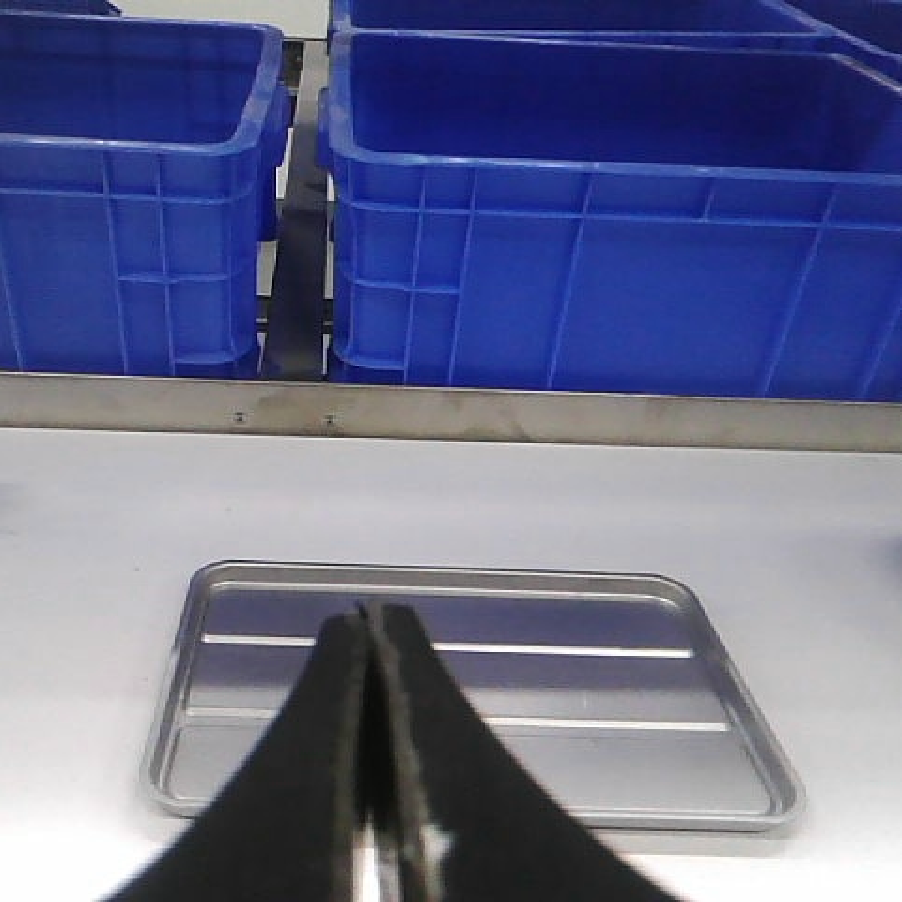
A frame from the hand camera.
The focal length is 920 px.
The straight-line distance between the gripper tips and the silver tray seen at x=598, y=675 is 30.6 centimetres.
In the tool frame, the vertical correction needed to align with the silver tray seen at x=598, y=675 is 16.6 centimetres down.
